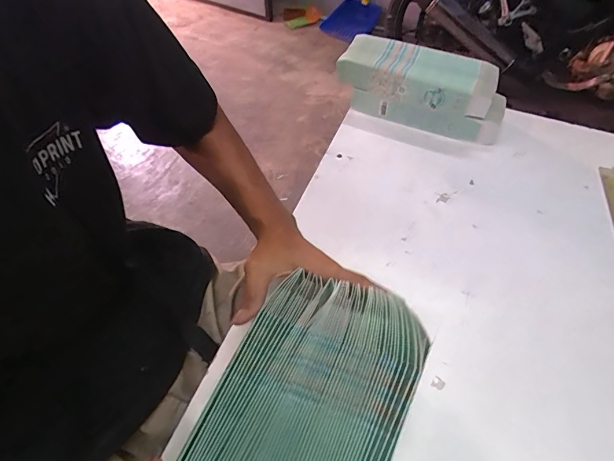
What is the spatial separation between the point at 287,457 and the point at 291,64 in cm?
205.7

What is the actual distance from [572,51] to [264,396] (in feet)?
5.91

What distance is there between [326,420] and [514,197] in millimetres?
435

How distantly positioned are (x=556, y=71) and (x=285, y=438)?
190.5 cm

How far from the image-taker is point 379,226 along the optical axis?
0.50m

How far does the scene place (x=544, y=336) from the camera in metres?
0.40

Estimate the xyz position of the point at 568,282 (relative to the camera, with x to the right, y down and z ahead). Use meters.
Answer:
(0.321, 0.064, 0.440)

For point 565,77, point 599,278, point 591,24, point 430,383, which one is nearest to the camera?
point 430,383

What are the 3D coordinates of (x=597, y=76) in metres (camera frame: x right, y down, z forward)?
(1.124, -0.597, 1.380)

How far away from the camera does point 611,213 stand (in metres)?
0.52

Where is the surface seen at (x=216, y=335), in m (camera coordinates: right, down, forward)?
(-0.112, 0.130, 0.476)

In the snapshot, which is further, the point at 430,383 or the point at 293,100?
the point at 293,100

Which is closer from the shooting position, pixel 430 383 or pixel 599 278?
pixel 430 383

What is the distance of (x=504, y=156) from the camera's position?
578 millimetres

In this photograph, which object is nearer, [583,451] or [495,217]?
[583,451]

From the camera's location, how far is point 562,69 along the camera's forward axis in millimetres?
1524

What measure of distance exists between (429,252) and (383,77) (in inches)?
11.67

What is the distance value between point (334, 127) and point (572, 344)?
139.2 cm

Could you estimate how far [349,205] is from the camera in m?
0.53

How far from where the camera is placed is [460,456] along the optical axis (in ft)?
1.13

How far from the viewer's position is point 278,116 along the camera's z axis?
1.85 m

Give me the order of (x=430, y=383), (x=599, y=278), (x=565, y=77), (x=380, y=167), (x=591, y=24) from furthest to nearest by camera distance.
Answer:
(x=565, y=77), (x=591, y=24), (x=380, y=167), (x=599, y=278), (x=430, y=383)

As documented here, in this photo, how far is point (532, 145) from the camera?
2.049ft
